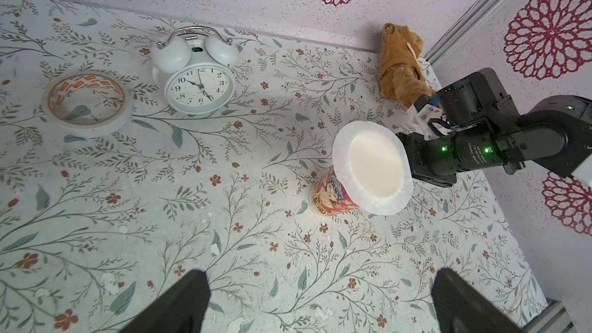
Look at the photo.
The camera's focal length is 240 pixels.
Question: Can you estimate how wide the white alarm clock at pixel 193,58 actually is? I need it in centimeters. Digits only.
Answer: 11.5

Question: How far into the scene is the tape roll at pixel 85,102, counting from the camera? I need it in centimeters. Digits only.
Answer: 34.7

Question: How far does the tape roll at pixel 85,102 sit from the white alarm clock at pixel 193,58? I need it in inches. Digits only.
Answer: 7.0

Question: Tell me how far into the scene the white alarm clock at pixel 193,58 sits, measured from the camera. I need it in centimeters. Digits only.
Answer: 32.5

